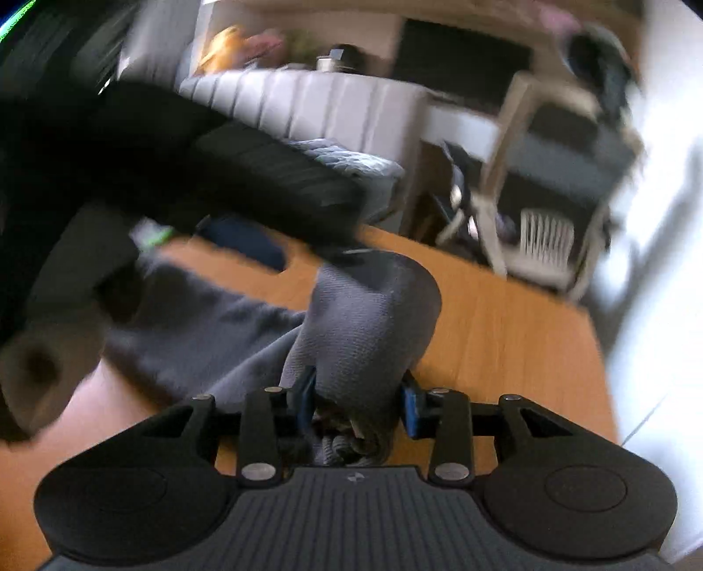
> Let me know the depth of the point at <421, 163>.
about 1.29 m
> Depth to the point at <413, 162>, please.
about 1.24 m
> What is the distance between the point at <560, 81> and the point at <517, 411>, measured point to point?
about 1.75 m
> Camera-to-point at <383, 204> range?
about 1.13 m
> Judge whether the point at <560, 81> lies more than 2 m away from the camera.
no
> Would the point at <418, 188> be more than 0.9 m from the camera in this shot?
yes
